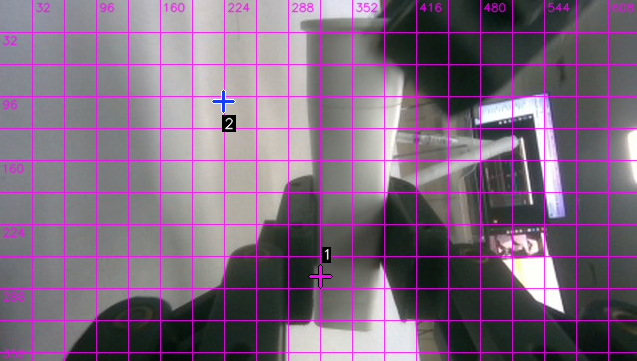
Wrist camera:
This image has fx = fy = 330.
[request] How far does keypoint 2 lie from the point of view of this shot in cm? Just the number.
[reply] 14.3
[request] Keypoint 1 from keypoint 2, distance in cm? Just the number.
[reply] 8.9
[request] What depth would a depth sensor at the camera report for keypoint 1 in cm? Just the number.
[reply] 9.5
